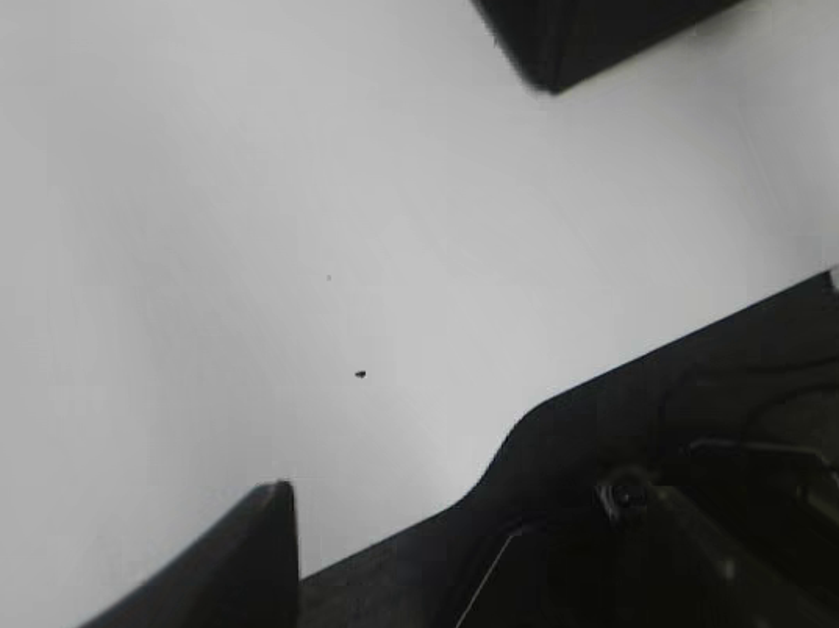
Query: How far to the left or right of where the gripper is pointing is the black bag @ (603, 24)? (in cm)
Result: right by 6.7
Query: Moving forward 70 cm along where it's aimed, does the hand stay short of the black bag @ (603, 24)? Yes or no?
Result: No.
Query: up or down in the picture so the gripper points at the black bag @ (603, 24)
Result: up
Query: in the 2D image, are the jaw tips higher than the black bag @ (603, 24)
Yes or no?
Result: No.
